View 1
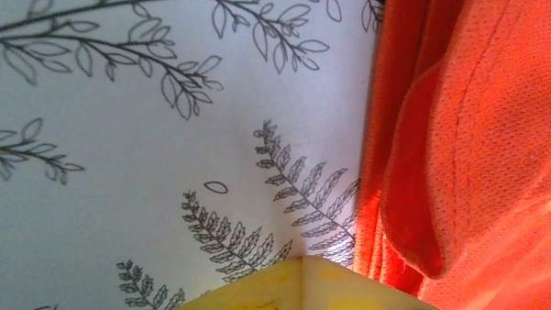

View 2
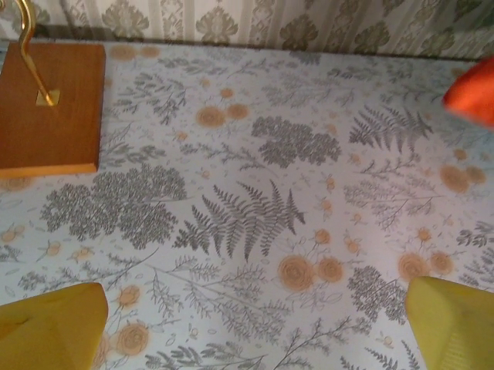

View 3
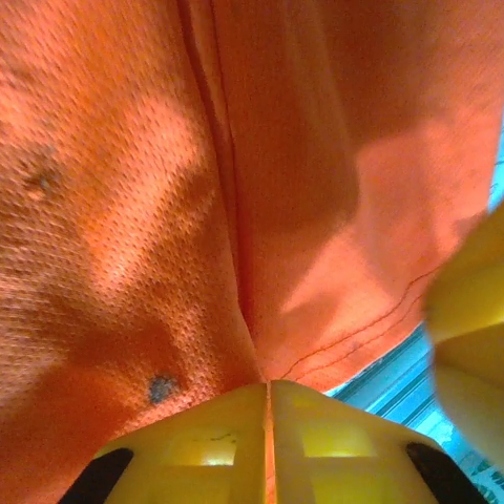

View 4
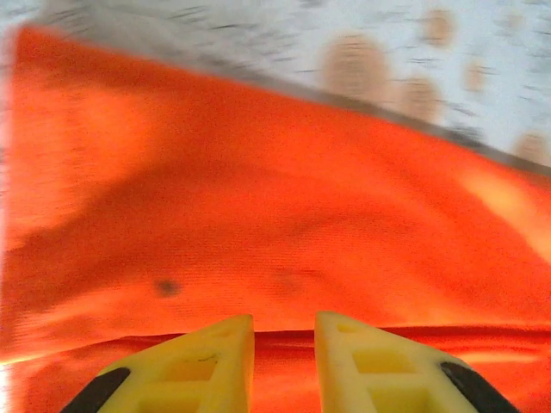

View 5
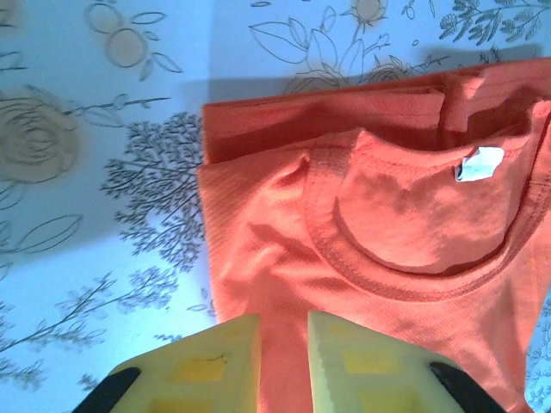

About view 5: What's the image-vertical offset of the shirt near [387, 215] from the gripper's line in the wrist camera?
Up: 4 millimeters

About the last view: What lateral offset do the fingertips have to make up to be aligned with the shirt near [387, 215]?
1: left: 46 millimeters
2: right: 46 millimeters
2

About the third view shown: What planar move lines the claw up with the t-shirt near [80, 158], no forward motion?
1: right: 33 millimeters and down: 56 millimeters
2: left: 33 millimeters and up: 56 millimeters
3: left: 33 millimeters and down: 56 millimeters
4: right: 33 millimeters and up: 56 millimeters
2

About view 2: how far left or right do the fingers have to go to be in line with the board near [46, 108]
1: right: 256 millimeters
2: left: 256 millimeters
2

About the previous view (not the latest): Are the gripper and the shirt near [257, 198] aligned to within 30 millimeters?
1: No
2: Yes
2

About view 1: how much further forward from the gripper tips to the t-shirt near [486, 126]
6 millimeters

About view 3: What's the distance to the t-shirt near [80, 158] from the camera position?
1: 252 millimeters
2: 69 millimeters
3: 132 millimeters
2

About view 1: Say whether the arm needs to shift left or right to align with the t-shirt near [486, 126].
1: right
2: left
1

